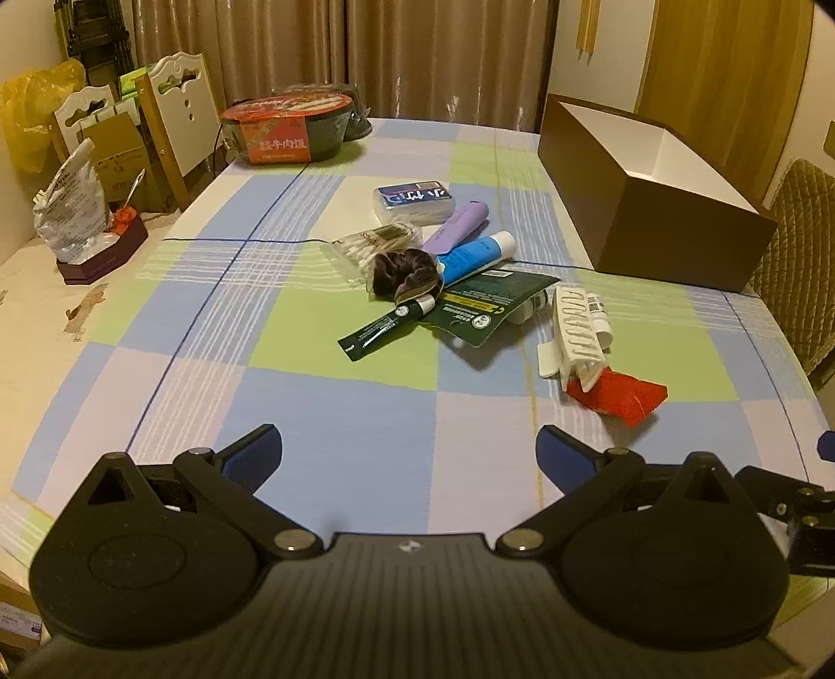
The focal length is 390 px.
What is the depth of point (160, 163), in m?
0.91
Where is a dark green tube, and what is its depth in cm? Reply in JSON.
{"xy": [387, 327], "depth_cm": 30.0}
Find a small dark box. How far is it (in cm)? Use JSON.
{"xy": [99, 250], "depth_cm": 75.8}
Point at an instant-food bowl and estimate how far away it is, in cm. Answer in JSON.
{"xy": [288, 127], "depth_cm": 47.8}
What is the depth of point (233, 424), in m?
0.25
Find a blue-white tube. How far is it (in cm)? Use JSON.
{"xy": [472, 256], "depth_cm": 35.8}
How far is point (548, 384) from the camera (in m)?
0.28
